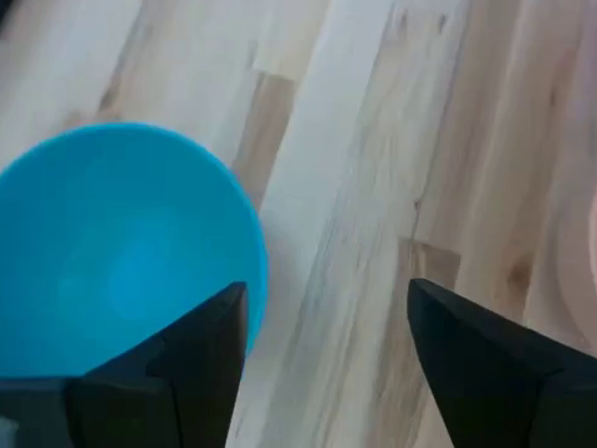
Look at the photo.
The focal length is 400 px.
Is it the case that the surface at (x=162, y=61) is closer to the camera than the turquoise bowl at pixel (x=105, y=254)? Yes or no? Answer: No.
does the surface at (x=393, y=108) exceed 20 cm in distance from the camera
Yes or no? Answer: Yes.
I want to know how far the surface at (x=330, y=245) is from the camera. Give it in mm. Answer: 257 mm.
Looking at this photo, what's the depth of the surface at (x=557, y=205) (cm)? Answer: 25.9 cm.
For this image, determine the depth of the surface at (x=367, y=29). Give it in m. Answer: 0.285 m.
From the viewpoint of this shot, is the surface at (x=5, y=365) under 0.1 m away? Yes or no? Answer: No.
